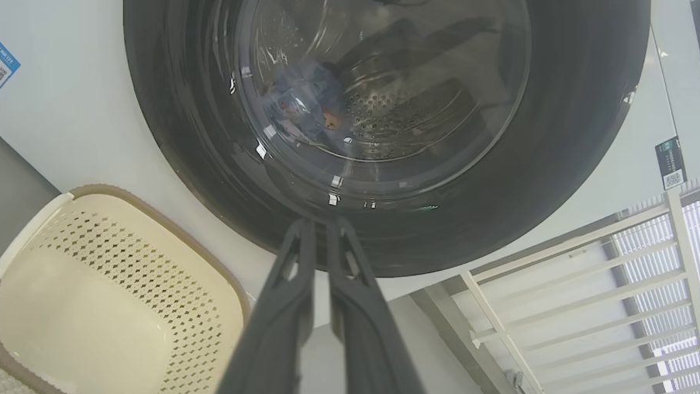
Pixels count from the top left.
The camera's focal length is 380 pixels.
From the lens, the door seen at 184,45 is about 0.35 m away.
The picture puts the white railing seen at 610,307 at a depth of 1.60 m.
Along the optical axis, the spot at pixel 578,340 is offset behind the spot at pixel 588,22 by 1.37 m.
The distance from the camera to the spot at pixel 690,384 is 1.71 m.
